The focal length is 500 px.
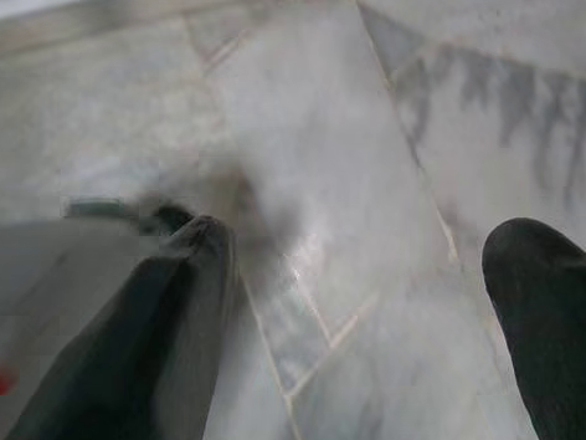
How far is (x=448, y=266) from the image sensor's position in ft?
2.109

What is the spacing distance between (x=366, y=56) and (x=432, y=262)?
279mm

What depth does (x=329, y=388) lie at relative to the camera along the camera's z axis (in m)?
0.636

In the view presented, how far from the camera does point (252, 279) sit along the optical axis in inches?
24.95

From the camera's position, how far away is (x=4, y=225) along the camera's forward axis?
0.627 metres

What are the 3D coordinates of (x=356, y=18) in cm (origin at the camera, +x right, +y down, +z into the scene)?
(8.3, -26.0, 63.8)

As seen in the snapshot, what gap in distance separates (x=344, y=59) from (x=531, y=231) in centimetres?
58.9

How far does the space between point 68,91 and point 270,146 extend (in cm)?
25.5

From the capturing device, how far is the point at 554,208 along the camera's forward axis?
0.651 meters

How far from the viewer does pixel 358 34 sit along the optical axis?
2.096 feet

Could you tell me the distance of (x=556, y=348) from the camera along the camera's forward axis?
7.3 cm

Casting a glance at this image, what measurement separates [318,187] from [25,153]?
0.362 metres

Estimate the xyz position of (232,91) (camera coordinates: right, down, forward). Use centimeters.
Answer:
(-7.5, -16.2, 63.5)

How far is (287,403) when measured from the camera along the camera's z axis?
0.634 m

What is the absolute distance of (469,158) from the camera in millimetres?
646

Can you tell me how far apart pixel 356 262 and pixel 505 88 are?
0.305 metres

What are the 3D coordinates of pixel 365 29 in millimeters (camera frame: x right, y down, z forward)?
(94, -246, 639)

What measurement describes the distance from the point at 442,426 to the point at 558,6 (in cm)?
58.0
